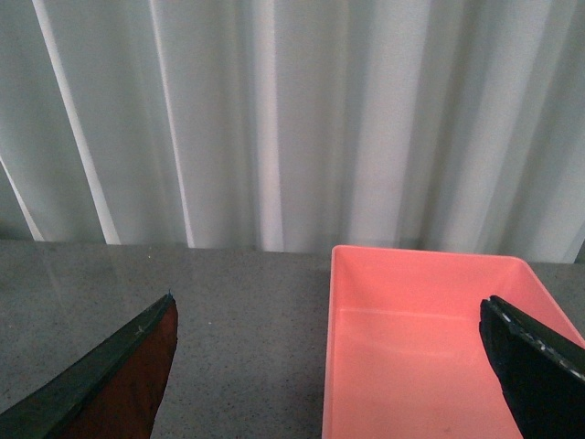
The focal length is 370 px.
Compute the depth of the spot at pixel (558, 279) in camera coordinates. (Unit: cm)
Estimated at 58.5 centimeters.
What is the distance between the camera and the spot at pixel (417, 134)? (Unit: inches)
Its depth is about 21.8 inches.
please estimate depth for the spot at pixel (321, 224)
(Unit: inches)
Roughly 25.6 inches from the viewpoint.
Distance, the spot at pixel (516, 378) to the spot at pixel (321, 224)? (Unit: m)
Roughly 0.568 meters in a straight line.
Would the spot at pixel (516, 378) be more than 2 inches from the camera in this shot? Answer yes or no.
yes
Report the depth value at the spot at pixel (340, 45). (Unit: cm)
It's roughly 50.1 centimeters from the lens.
